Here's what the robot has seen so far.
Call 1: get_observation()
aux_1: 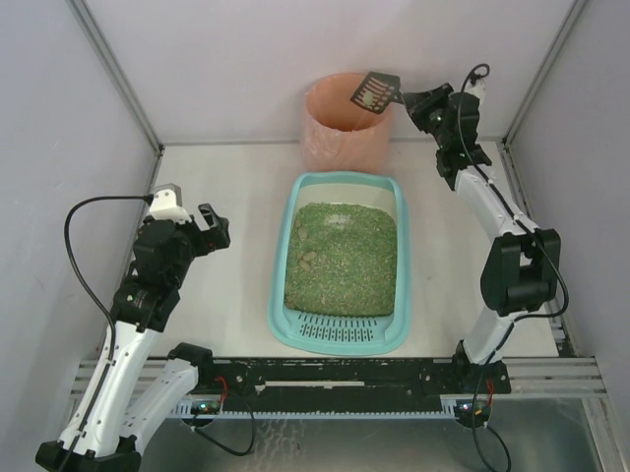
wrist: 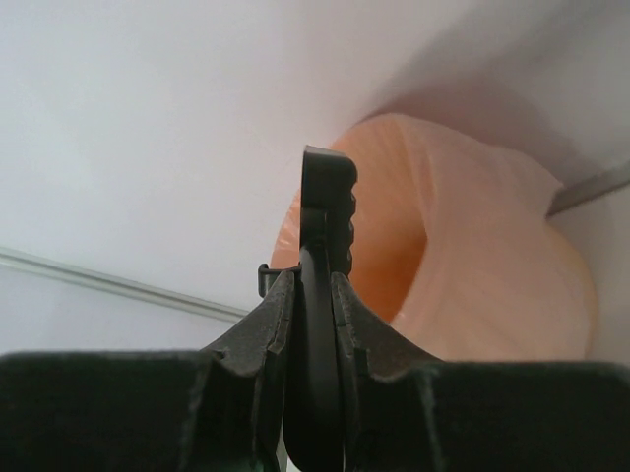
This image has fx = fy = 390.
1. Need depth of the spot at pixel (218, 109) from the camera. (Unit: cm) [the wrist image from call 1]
About 37.2 centimetres
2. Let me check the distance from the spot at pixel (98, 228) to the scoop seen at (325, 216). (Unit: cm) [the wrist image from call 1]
About 56.7 centimetres
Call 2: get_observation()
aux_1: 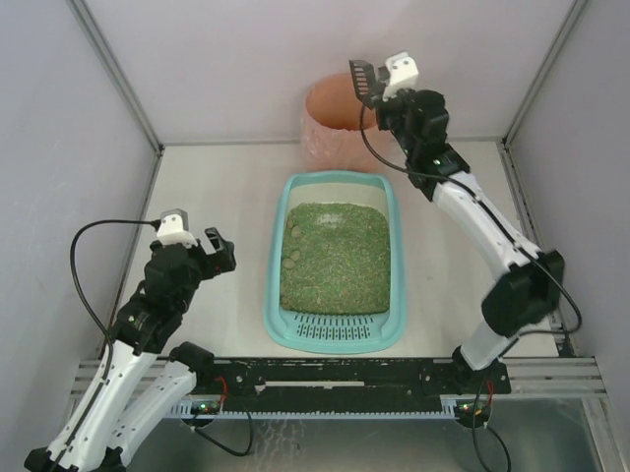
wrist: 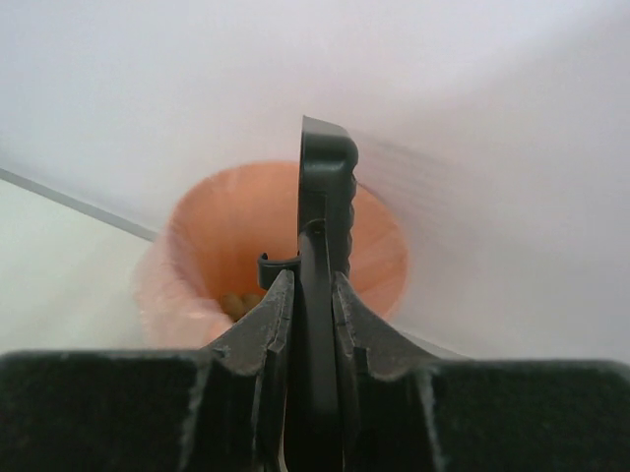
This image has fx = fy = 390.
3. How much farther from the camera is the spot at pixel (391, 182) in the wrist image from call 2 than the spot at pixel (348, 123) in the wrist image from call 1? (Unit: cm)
7.2 centimetres
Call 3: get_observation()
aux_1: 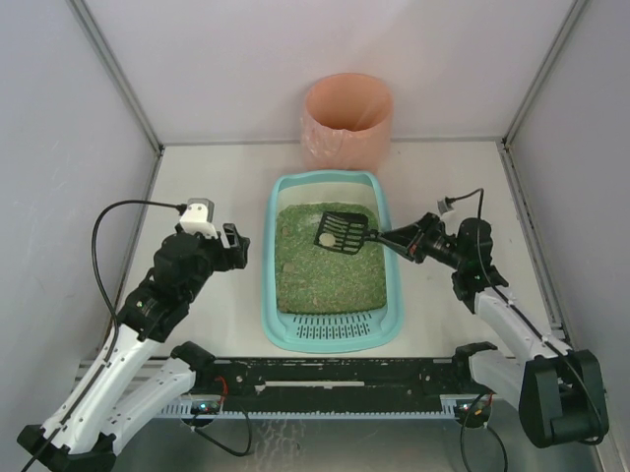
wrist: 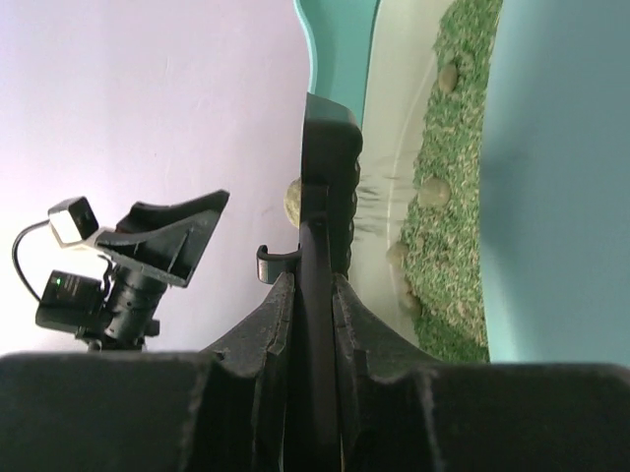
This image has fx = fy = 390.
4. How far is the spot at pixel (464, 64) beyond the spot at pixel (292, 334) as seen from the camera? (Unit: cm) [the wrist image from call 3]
About 25.4 centimetres
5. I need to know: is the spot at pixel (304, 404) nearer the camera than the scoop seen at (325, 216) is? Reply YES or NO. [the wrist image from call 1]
YES
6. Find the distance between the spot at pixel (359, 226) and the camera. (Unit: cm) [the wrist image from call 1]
About 42.8 centimetres
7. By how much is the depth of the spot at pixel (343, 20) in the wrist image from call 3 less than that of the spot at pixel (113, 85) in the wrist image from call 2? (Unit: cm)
14.5 centimetres
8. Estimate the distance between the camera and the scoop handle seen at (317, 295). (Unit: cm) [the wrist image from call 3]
About 12.3 centimetres
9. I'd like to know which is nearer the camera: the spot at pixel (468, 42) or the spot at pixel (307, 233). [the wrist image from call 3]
The spot at pixel (307, 233)
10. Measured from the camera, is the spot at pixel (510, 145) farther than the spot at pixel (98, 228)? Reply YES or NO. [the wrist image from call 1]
NO
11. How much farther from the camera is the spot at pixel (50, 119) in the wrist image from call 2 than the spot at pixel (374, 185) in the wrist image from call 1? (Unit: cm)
16.4 centimetres
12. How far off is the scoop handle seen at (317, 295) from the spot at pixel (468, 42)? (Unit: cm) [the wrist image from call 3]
About 34.1 centimetres
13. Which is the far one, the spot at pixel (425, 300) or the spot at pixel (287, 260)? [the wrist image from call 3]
The spot at pixel (425, 300)
